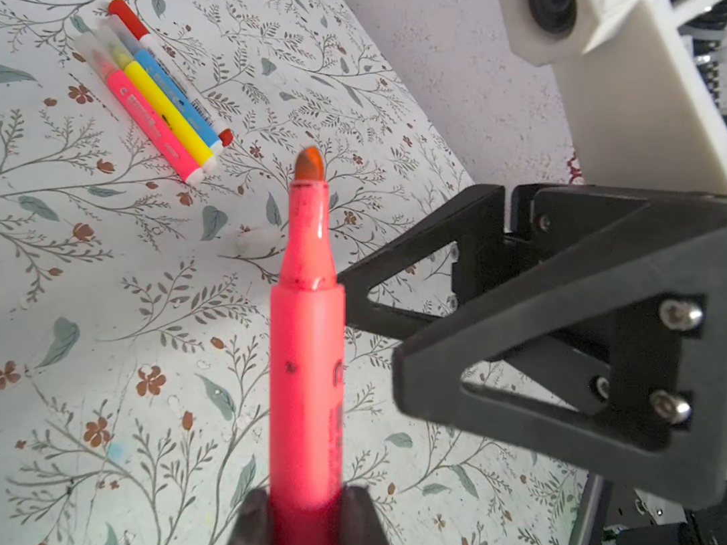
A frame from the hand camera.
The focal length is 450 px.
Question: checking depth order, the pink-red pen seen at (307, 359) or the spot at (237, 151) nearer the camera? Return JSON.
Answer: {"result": "pink-red pen seen at (307, 359)"}

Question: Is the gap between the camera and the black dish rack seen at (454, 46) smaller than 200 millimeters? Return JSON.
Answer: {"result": null}

